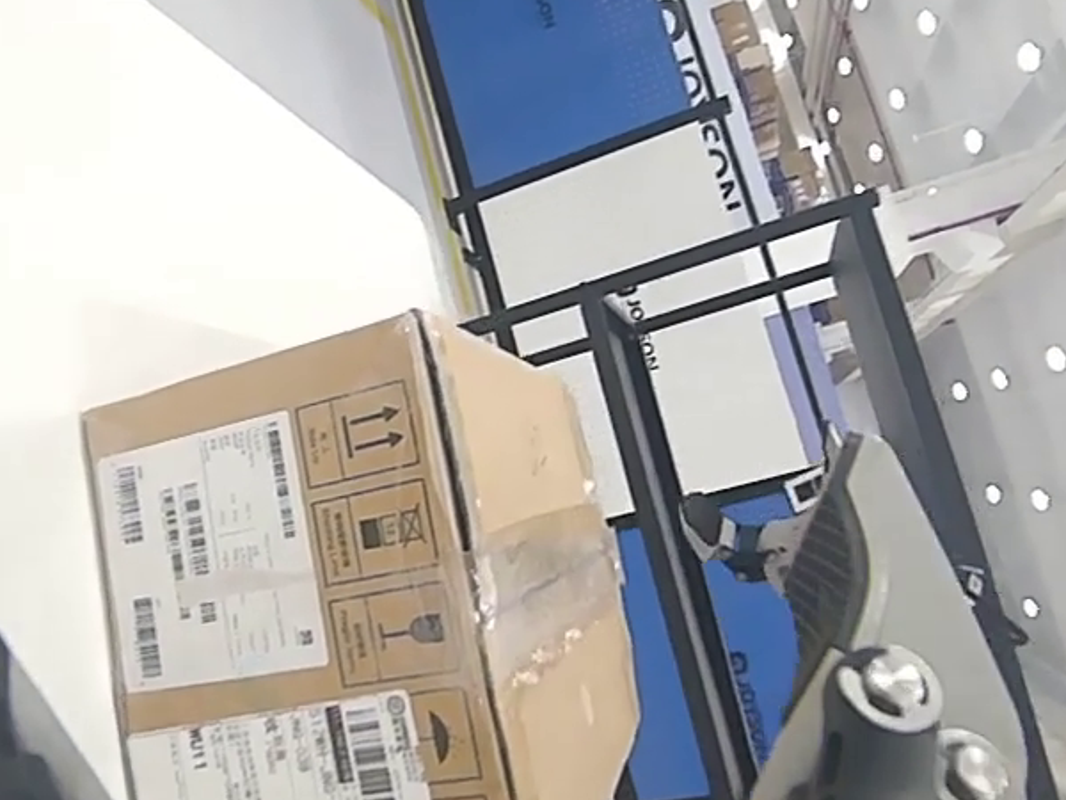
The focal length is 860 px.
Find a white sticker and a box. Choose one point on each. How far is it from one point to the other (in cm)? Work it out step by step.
White sticker: at (206, 546), depth ≈ 34.7 cm
Box: at (357, 546), depth ≈ 32.4 cm
Difference in the image plane ≈ 6.4 cm
Depth difference = 34.7 - 32.4 = 2.3 cm
Total distance = √(difference in the image plane² + depth difference²) = √(6.4² + 2.3²) = 6.8 cm
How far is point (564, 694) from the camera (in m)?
0.379
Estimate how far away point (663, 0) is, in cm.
325.7
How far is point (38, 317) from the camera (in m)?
0.366
